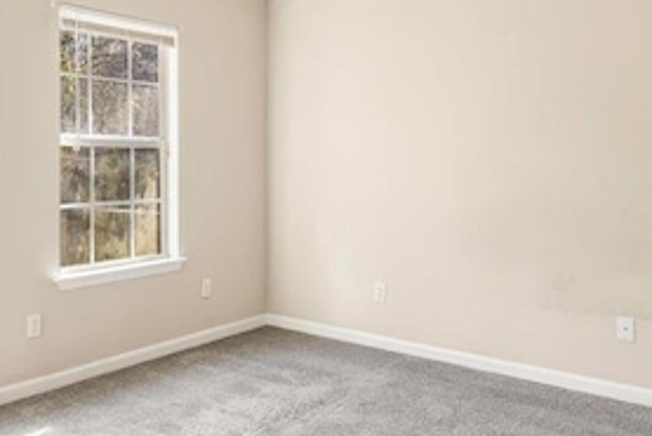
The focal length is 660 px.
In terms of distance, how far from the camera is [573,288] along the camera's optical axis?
3858 millimetres

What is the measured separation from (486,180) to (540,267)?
57 centimetres

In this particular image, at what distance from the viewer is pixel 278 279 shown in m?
4.91

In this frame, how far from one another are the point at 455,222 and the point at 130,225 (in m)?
1.97

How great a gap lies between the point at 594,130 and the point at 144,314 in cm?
272

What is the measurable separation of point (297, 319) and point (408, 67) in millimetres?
1909

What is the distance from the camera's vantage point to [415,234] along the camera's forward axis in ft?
14.1

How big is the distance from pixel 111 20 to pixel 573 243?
286 cm

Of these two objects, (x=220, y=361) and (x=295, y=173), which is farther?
(x=295, y=173)

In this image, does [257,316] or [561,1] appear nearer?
[561,1]

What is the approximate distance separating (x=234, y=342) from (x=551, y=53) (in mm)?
2602

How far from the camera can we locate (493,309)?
4.09 meters

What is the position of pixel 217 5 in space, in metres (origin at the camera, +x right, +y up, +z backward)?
(-0.75, 1.45, -4.38)

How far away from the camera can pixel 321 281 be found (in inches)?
185

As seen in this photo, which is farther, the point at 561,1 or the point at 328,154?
the point at 328,154

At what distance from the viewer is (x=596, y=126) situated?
12.3ft

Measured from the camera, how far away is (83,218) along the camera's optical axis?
12.0 ft

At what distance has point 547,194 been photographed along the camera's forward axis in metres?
3.90

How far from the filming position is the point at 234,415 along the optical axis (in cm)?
322

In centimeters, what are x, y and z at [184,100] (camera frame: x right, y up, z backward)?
(-93, 77, -417)

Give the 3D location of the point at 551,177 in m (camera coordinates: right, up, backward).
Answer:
(1.19, 0.23, -3.88)
